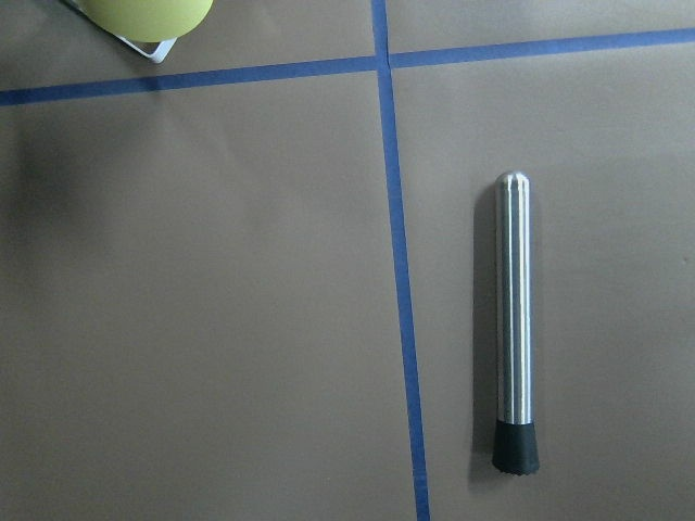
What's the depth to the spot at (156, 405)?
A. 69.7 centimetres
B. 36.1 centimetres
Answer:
B
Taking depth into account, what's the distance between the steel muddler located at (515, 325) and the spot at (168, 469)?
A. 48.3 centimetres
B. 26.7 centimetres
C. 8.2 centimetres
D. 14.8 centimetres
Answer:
B
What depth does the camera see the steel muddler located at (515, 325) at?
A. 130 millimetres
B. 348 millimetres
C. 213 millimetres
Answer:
B
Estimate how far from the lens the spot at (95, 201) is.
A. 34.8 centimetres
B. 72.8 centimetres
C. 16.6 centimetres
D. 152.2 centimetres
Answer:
A
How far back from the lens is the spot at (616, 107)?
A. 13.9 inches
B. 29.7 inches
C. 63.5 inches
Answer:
A
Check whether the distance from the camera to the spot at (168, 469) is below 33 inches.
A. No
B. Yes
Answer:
B
